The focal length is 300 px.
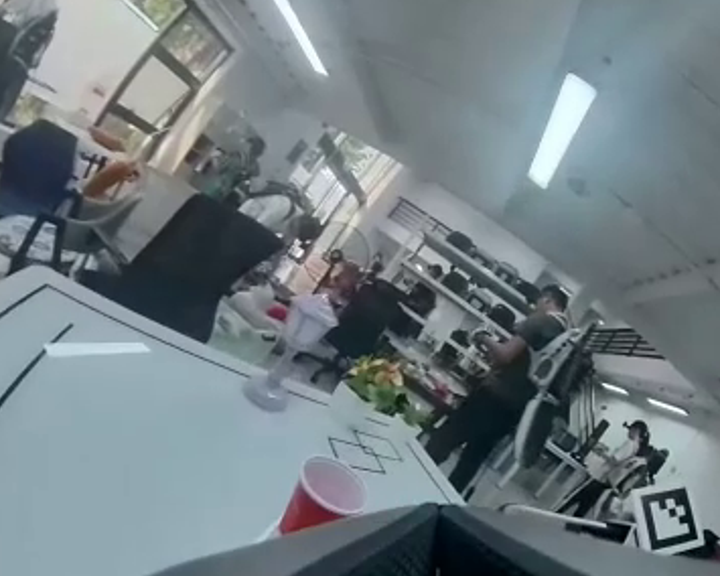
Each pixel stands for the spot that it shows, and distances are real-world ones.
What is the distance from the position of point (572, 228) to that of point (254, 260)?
3.031 metres

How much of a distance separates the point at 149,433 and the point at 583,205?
323.1 centimetres

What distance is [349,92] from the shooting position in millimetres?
3654

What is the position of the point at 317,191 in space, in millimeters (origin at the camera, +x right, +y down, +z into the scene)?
(-616, -1364, 4493)

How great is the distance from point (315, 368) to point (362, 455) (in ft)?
7.915

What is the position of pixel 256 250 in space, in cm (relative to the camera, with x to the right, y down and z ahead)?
(-39.7, -14.9, 121.9)

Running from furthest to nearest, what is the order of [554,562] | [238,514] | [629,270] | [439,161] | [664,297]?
[439,161], [629,270], [664,297], [238,514], [554,562]

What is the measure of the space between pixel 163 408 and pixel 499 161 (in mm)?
3320

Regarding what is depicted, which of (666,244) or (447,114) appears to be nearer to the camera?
(666,244)

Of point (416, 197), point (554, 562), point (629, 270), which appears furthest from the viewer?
point (416, 197)

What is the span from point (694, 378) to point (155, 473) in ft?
15.957

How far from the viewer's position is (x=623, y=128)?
59.87 inches

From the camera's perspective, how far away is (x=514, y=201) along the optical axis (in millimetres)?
3214

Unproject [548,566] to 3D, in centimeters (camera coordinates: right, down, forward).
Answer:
(4.1, 6.4, 4.3)

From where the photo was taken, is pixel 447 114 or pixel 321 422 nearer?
pixel 321 422

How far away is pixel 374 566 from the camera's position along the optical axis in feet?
0.189

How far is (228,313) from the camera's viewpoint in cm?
215.6

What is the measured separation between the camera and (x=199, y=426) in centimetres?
33.6

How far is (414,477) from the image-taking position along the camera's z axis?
1.585ft

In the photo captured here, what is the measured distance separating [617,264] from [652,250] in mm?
592

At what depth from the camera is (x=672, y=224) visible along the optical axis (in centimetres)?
167.2

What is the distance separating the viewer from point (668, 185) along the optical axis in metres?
1.500
